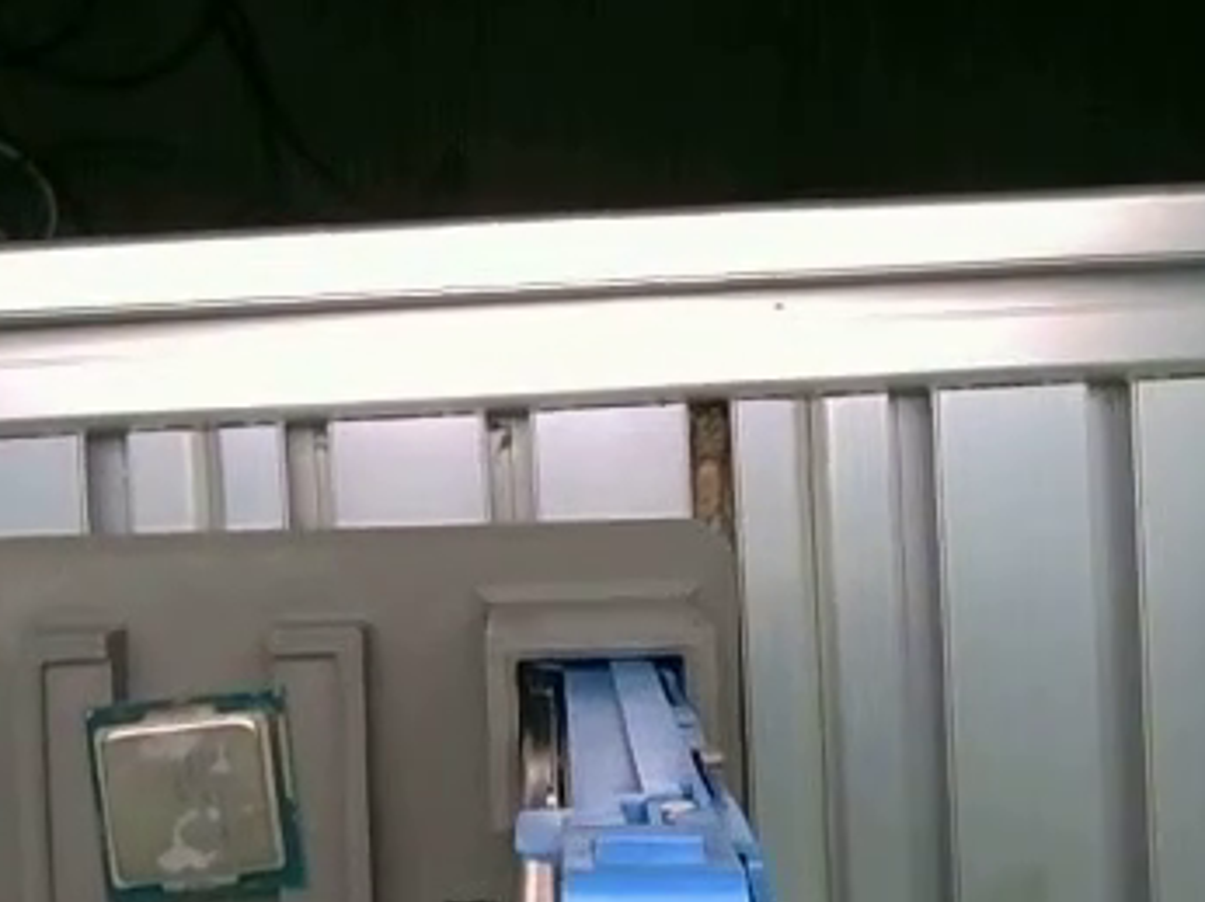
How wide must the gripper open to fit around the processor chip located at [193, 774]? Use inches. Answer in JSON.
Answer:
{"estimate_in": 1.4}
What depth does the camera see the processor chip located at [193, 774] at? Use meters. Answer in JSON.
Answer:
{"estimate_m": 0.254}
